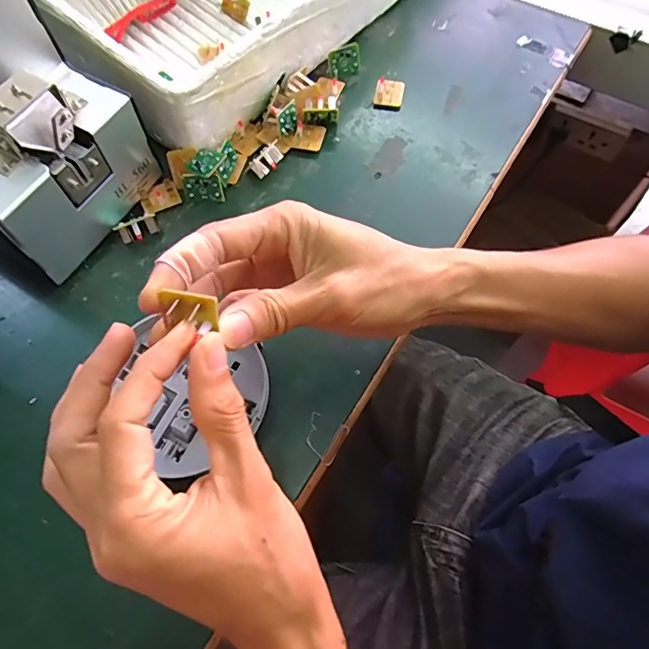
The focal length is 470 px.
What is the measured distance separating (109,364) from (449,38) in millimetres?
448

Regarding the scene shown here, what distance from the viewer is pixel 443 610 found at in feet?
1.374

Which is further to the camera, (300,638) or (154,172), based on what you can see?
(154,172)

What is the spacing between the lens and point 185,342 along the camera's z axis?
0.610 ft

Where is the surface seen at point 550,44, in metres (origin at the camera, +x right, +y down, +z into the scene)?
(0.215, -0.267, 0.447)

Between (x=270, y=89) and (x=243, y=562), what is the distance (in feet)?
1.193

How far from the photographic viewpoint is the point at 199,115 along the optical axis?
13.67 inches

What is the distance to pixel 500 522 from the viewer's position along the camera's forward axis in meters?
0.443

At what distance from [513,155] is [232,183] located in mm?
237

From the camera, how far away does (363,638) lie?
0.429 metres

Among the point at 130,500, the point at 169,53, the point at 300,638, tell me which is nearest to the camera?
the point at 130,500

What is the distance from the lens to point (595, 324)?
30.0 centimetres

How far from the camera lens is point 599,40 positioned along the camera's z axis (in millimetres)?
460

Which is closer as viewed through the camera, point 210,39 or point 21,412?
point 21,412

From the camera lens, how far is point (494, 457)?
48.5 cm

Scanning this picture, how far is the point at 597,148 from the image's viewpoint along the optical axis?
73.9 cm

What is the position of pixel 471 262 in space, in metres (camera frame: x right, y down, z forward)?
(0.079, -0.033, 0.254)

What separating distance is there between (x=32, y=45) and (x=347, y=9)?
253 mm

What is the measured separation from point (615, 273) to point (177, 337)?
26.4cm

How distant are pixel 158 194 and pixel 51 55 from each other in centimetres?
11.1

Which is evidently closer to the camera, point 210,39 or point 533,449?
point 210,39

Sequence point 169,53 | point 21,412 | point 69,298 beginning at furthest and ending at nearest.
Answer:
1. point 169,53
2. point 69,298
3. point 21,412

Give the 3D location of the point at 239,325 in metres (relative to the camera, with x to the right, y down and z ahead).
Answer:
(-0.037, 0.001, 0.205)
